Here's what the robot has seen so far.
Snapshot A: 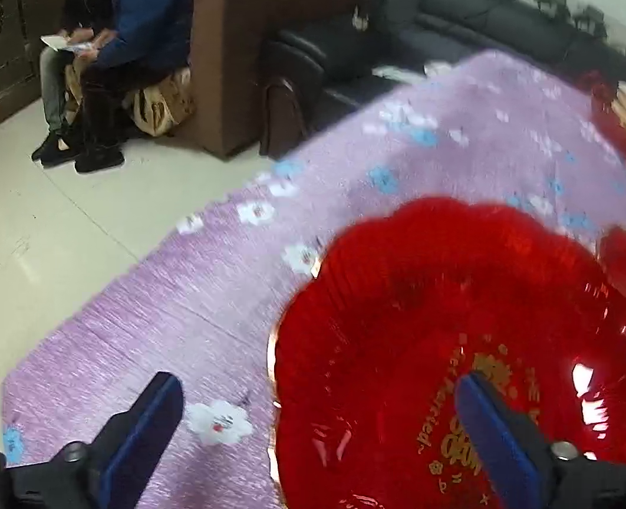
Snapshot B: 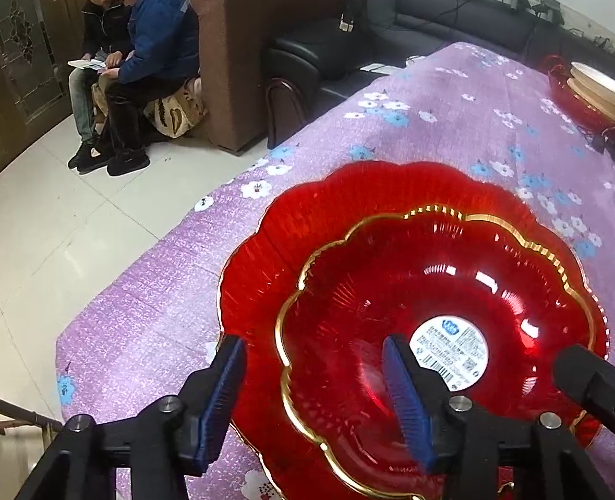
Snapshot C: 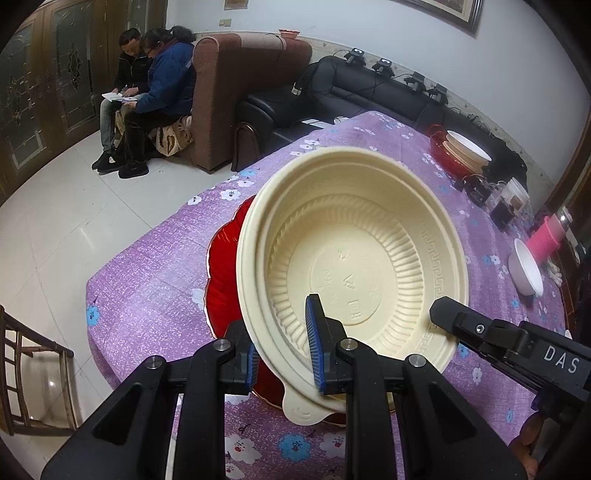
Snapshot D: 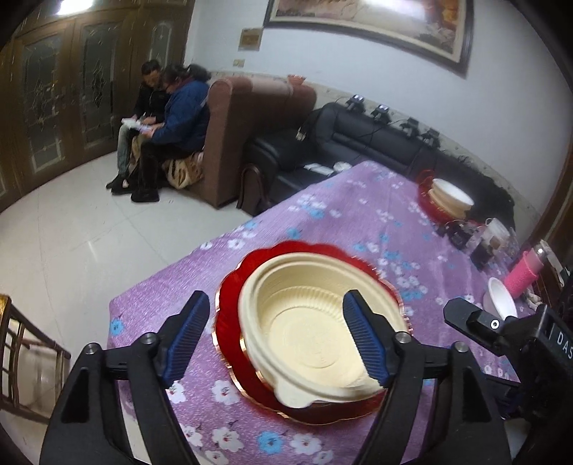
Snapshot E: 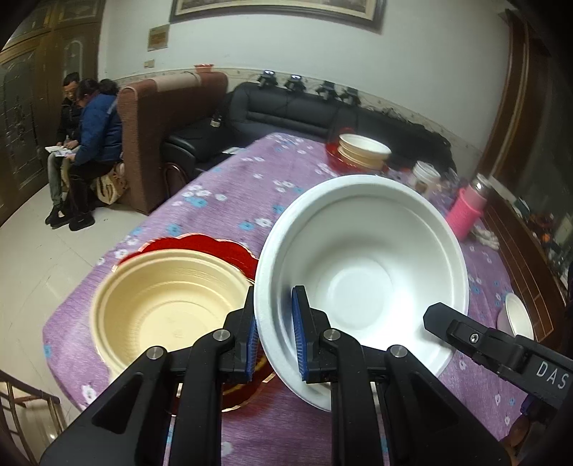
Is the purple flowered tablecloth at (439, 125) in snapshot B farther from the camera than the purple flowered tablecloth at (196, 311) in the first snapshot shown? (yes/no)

Yes.

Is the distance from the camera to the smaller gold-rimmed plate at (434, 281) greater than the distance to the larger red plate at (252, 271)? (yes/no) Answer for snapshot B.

Yes.

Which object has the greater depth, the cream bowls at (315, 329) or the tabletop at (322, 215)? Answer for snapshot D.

The tabletop.

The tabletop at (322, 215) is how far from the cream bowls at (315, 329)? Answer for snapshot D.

23.8 cm.

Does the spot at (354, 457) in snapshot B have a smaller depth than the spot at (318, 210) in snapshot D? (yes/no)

Yes.

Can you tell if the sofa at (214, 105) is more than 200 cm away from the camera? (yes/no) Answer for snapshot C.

No.

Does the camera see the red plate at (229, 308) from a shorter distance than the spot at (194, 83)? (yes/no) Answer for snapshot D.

Yes.

